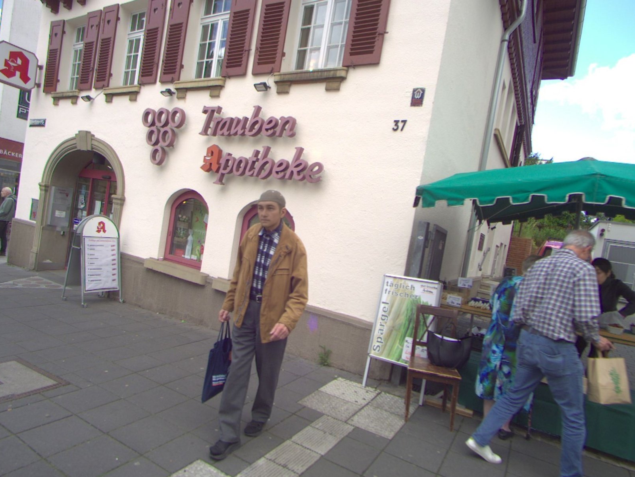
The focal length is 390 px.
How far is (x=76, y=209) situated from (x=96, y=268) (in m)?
3.43

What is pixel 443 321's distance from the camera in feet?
12.9

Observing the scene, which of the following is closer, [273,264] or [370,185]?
[273,264]

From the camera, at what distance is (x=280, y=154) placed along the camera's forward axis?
5.33m

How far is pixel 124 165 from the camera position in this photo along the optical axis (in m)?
7.04

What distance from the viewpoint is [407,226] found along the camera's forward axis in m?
4.43

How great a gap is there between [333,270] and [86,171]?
6.80 meters

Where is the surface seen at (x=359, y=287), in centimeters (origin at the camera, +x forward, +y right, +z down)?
(466, 50, 56)

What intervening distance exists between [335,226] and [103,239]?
4189mm

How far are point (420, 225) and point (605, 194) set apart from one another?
1.74 metres

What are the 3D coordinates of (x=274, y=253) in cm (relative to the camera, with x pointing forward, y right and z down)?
(273, -30, 10)

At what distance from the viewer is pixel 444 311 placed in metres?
3.85

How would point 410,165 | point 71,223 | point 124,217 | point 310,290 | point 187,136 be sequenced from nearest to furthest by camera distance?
1. point 310,290
2. point 410,165
3. point 187,136
4. point 124,217
5. point 71,223

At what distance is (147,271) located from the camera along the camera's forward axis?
6.45m

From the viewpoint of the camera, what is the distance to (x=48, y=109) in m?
8.58

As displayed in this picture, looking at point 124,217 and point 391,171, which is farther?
point 124,217

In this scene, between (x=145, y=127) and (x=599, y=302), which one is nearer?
(x=599, y=302)

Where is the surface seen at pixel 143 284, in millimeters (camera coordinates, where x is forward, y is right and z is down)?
(6493, -2959, 756)

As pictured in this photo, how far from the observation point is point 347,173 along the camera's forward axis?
4.83 m

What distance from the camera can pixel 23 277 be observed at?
7.52m

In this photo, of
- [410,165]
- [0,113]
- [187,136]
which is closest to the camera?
[410,165]

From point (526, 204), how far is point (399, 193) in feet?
5.20

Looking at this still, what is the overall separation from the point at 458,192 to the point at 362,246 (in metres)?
1.53
